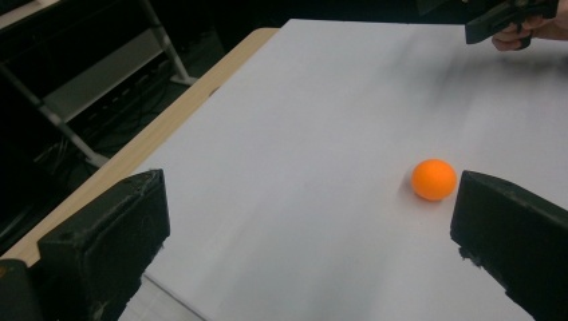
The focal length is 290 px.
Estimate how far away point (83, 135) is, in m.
1.78
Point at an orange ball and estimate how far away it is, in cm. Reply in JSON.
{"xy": [434, 178], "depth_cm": 27.0}
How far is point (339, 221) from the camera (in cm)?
30.3
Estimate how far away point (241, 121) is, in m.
0.45
